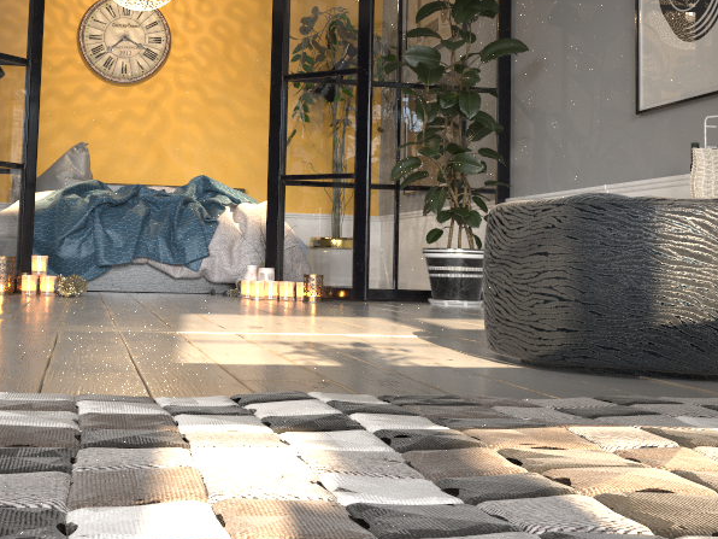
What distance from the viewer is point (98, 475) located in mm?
849

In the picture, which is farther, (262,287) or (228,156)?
(228,156)

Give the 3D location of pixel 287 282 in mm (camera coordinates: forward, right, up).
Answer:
(5538, -372, -67)

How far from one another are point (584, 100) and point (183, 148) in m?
3.94

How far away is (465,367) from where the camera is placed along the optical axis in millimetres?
2189

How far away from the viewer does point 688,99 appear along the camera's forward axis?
4.35m

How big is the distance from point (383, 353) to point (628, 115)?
286cm

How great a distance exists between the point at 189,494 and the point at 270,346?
5.62ft

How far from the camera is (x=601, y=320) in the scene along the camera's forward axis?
2.05 metres

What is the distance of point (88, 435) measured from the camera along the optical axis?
104cm

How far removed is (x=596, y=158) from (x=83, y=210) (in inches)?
113

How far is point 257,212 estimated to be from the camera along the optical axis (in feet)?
20.8

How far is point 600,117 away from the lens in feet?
16.8

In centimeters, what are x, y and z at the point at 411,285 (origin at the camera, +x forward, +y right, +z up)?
(604, 29, -8)

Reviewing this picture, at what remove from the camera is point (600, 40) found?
513 cm

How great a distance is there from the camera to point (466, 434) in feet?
3.84

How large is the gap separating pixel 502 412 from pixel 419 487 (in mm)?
491

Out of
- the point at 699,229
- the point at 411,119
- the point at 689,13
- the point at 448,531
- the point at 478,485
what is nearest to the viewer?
the point at 448,531

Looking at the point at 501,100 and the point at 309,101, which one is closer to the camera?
the point at 309,101

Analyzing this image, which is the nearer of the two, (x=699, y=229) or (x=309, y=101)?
(x=699, y=229)

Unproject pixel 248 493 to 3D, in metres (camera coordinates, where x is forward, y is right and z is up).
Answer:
(0.81, -0.08, -0.17)

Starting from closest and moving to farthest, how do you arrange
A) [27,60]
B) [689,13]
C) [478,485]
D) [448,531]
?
[448,531], [478,485], [689,13], [27,60]

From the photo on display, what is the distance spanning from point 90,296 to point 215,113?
3.38 metres
